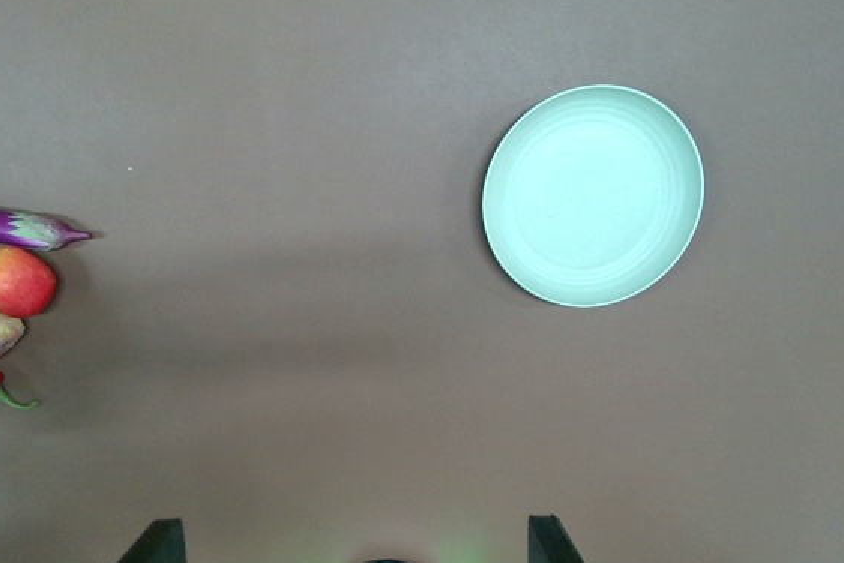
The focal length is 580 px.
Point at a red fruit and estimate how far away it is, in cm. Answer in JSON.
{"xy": [9, 279], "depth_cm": 60.5}
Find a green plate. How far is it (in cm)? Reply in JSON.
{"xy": [593, 179], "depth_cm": 60.1}
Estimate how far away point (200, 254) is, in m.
0.65
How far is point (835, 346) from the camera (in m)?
0.64
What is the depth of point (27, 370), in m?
0.70
